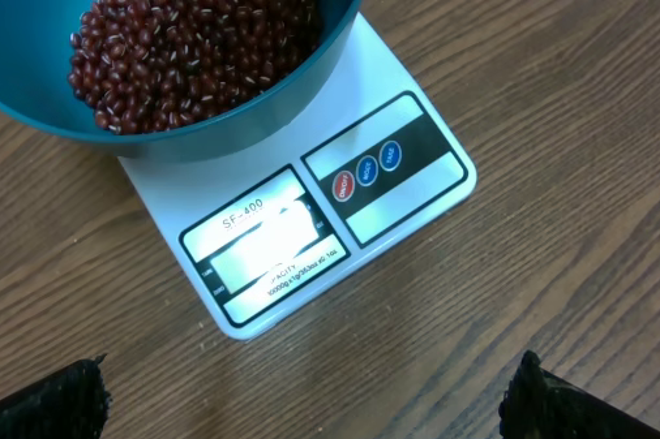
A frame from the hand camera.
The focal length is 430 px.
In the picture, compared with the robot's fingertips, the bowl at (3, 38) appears higher.
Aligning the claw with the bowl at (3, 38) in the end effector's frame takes 13 cm left and 7 cm up.
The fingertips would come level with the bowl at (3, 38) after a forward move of 12 cm.
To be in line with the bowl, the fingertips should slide 13 cm left.
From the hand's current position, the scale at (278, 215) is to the left.
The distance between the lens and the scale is 21 cm.
